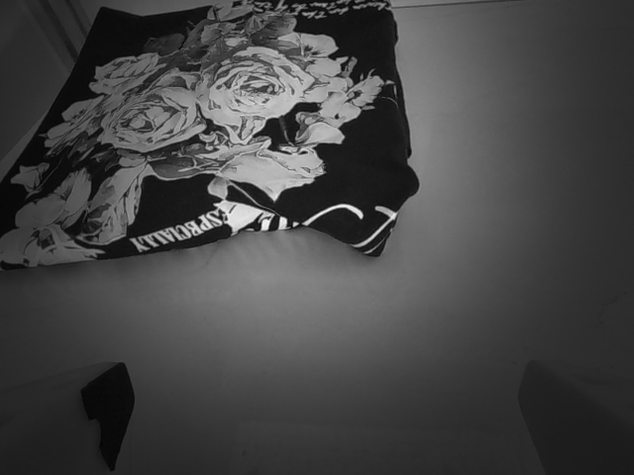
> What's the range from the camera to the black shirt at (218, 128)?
20.3 centimeters.
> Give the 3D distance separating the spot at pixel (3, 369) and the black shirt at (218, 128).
14.9 centimeters.
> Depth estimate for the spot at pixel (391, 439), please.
14.1 centimeters.
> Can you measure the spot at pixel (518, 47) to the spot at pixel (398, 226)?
21.7 centimeters.
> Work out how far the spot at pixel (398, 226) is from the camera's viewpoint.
20.4 centimeters.
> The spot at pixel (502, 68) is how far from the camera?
29.3 centimeters.
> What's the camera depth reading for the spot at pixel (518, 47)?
30.9 centimeters.
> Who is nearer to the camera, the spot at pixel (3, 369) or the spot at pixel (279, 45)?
The spot at pixel (3, 369).
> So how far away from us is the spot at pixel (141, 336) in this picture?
17.7 centimeters.
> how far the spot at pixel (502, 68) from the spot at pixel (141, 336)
30.4 centimeters.
